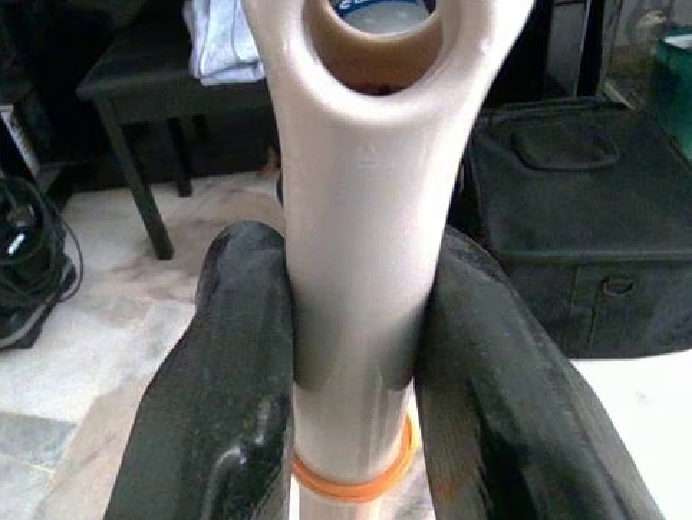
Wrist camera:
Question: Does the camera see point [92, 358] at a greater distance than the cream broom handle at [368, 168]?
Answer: yep

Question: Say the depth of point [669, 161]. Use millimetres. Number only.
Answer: 1043

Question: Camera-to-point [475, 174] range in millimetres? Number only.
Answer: 1073

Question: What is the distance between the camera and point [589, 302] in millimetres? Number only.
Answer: 941

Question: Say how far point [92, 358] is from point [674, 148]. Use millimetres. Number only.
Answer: 1173

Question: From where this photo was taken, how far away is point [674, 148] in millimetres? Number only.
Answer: 1073

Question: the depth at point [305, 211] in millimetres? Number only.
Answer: 71

